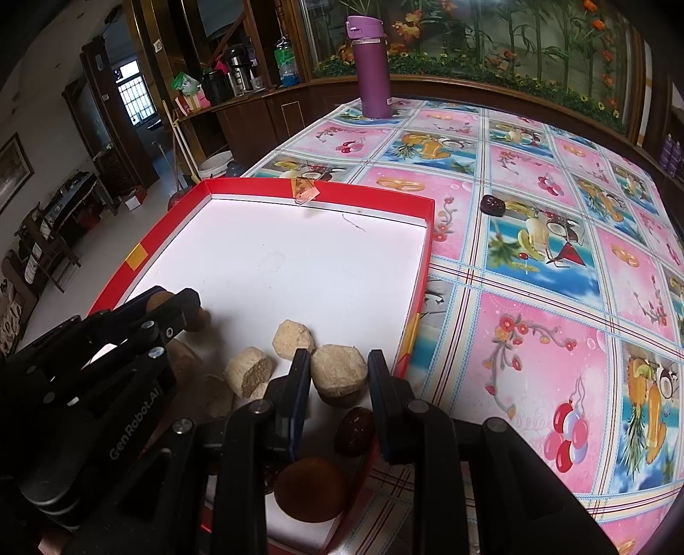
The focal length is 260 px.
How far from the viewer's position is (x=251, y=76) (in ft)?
3.86

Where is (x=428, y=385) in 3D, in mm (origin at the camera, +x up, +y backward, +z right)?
(-56, -138, 51)

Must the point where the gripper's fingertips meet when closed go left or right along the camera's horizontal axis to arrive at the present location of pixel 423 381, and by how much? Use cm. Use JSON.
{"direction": "right", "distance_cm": 4.8}

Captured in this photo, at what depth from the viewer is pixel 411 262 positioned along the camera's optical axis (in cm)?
19.3

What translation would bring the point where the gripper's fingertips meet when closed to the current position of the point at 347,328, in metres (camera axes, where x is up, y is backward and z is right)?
(0.011, -0.035, 0.004)

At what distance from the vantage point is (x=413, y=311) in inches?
5.83

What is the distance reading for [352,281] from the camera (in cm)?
18.7

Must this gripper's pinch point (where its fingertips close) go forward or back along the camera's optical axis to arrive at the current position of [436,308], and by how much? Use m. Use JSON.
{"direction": "forward", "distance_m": 0.039}

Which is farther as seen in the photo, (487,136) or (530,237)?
(487,136)

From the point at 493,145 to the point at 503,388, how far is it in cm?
36.6

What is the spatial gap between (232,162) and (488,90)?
1.47 metres

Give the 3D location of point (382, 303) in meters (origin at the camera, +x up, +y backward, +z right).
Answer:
(-0.010, -0.173, 0.029)

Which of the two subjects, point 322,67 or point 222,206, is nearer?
point 222,206

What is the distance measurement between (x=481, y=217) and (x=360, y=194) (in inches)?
4.64

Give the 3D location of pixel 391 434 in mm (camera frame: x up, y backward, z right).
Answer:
(-44, -69, 16)

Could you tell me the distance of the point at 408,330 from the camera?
0.457 feet

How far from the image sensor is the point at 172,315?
0.381 ft

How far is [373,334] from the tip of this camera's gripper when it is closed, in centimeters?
3.8

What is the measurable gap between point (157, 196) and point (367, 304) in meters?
3.10

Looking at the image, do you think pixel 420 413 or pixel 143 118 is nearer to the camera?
pixel 420 413

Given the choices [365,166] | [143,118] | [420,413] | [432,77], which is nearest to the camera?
[420,413]

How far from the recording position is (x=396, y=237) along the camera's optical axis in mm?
210

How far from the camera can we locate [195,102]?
123.5 cm

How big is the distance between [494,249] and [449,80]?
1.17 m

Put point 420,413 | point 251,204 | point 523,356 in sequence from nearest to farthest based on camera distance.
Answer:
point 420,413, point 523,356, point 251,204

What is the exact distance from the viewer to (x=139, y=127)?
9.284 feet

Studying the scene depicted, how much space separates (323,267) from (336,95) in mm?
1332
